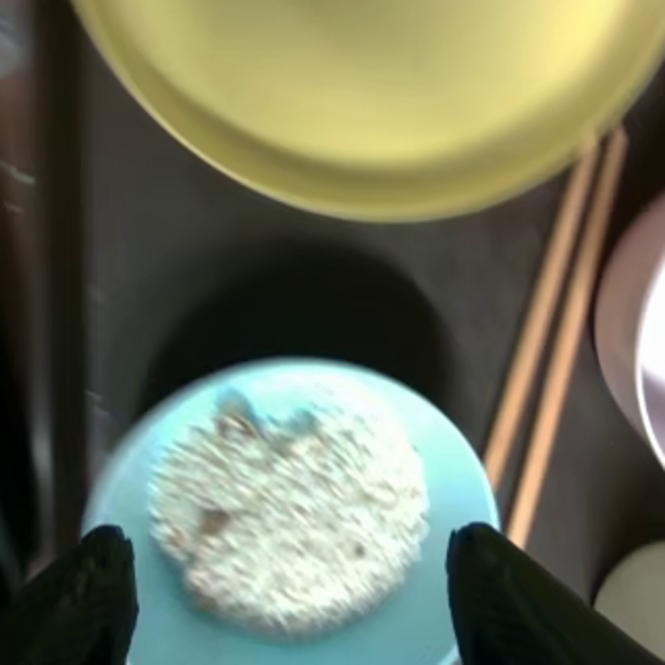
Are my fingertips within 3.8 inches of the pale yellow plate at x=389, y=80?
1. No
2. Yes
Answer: 1
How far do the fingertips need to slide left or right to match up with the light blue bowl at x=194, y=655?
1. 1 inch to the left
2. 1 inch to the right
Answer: 1
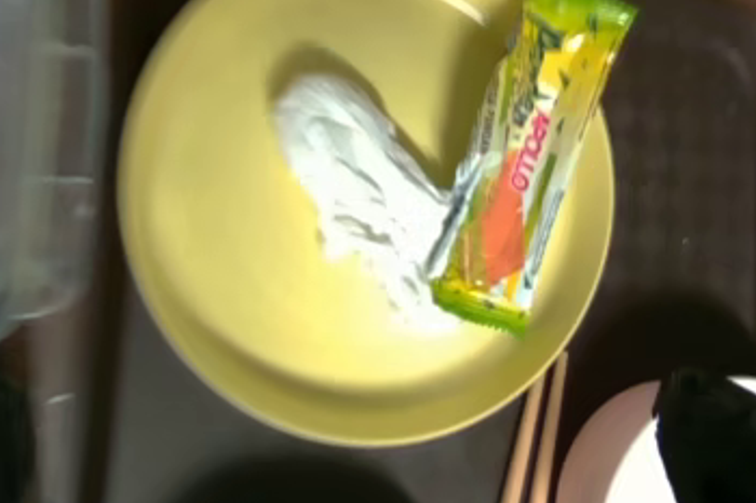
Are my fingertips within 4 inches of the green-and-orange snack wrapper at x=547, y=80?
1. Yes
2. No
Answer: 2
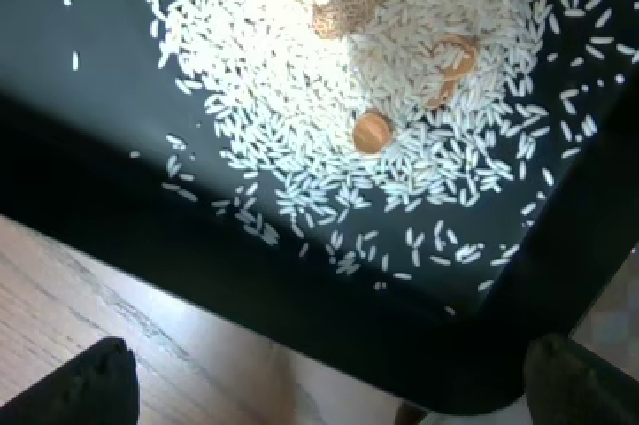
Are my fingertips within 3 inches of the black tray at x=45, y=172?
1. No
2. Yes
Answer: 1
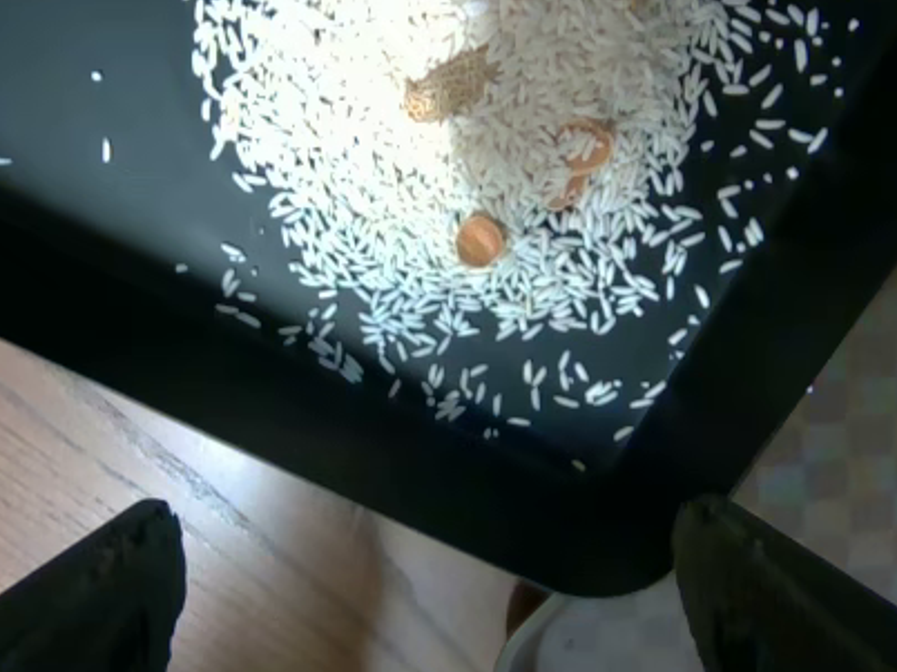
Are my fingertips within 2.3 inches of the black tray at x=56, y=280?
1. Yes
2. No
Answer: 2
